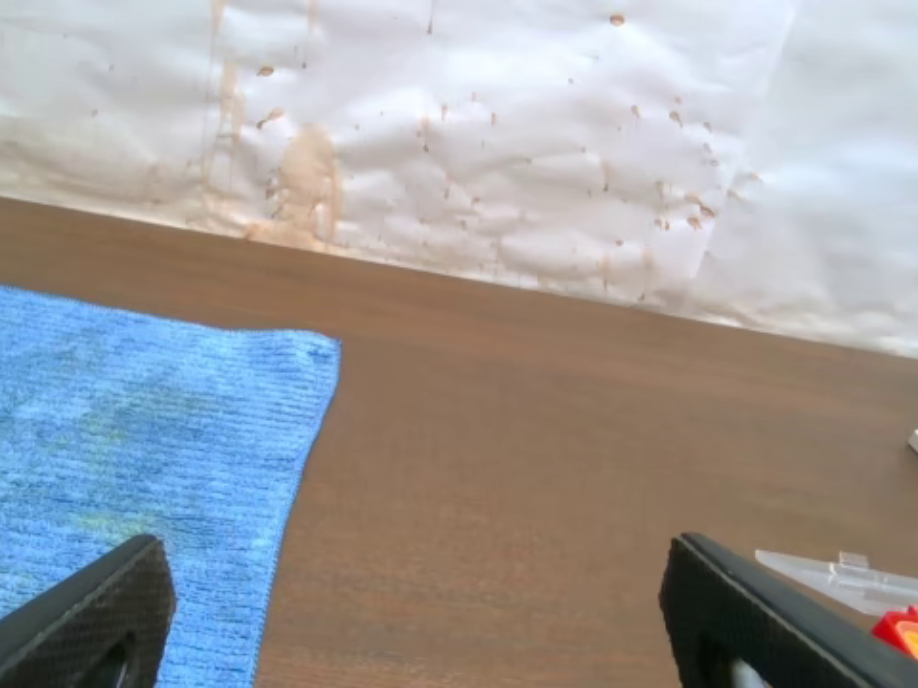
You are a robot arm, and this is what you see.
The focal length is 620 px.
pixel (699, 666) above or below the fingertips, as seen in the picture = Below.
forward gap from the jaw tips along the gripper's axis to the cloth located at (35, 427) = 20.5 cm.
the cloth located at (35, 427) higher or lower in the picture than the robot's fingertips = Higher.
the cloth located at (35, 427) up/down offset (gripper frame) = Down by 12.1 cm.
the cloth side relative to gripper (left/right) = Left.
